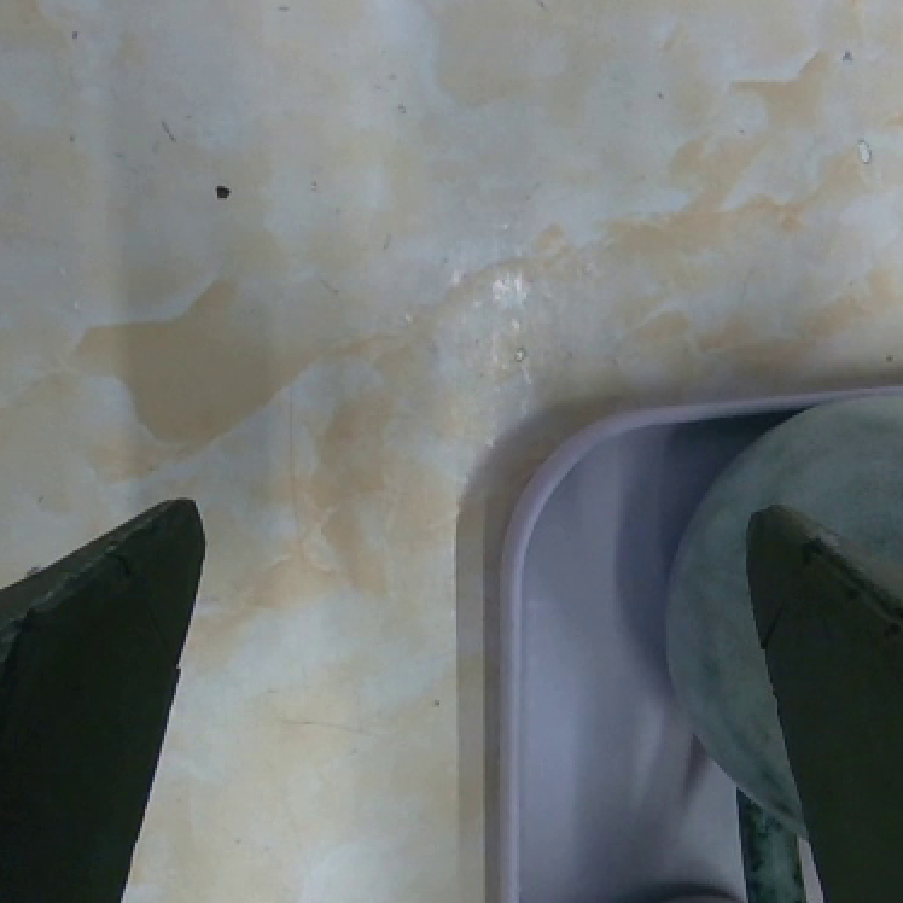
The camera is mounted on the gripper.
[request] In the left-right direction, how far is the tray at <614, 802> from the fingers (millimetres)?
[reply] Right by 35 mm.
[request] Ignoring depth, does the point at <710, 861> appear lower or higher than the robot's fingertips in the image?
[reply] Lower.
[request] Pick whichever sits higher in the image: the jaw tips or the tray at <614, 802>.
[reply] The jaw tips.
